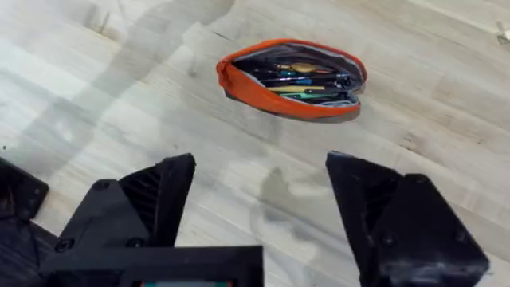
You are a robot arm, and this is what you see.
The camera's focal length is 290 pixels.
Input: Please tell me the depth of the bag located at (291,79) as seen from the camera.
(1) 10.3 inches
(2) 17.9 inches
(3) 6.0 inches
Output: (2) 17.9 inches
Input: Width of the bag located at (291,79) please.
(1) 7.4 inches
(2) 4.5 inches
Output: (2) 4.5 inches
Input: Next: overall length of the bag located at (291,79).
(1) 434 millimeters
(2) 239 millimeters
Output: (2) 239 millimeters
